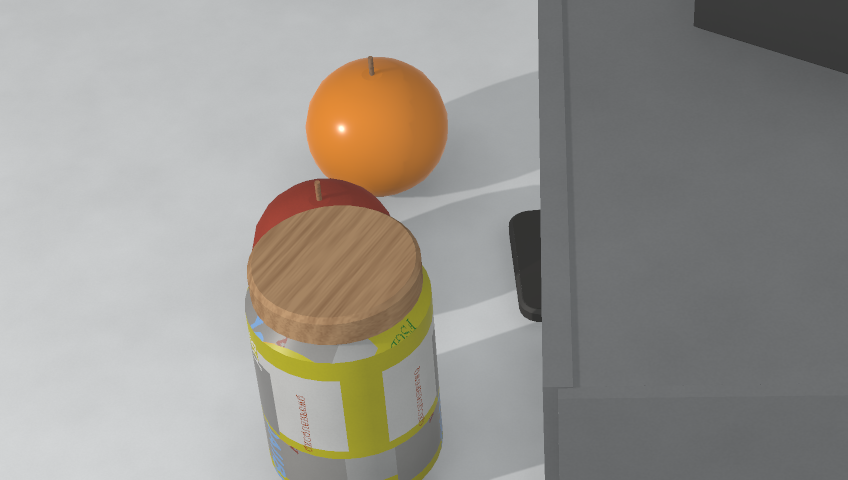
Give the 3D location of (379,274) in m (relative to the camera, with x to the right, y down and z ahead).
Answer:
(-0.018, 0.014, 0.720)

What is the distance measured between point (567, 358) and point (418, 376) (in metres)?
0.290

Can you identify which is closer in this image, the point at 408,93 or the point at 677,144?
the point at 677,144

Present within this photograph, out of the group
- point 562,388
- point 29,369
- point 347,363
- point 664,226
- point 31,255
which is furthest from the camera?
point 31,255

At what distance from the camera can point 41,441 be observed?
0.817m

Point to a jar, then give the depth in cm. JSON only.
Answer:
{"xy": [344, 347], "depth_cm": 71.3}

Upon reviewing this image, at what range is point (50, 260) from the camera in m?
0.907

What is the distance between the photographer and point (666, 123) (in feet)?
1.714

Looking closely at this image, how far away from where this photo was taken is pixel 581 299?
0.471 meters

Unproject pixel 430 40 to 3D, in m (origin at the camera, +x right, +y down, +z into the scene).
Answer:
(0.004, -0.112, 1.026)

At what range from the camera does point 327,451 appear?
749 millimetres

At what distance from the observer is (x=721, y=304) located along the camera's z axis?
46.7 centimetres

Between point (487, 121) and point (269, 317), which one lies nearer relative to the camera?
point (269, 317)

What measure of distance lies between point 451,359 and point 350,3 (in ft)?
0.970

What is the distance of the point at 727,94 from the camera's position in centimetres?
53.1

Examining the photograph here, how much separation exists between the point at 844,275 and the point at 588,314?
67mm

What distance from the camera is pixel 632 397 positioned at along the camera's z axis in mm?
444

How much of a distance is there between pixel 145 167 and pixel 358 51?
144 mm
